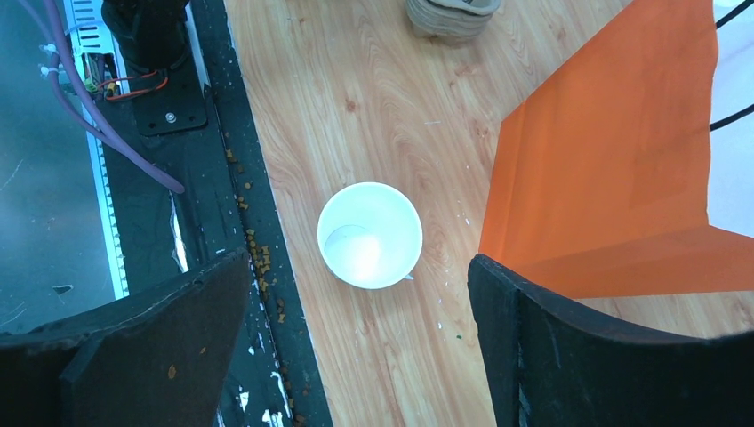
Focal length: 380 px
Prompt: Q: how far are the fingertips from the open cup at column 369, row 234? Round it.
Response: That's about 28 cm.

